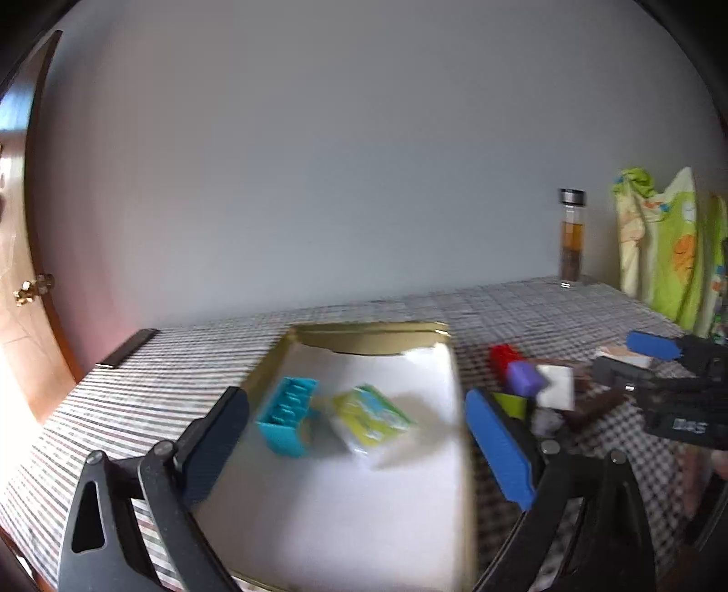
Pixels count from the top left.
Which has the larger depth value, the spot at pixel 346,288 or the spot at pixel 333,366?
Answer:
spot at pixel 346,288
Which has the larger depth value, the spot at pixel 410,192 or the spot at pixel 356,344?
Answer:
spot at pixel 410,192
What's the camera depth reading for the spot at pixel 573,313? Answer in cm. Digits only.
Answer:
37.7
